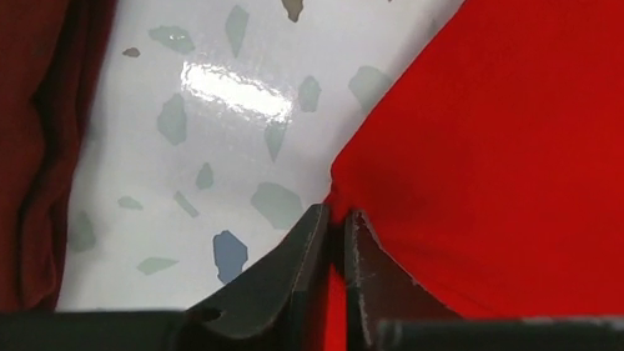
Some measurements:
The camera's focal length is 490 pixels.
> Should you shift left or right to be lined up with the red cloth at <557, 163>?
Right, no doubt.
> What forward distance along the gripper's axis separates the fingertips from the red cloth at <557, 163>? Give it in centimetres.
About 1.6 cm along the axis.
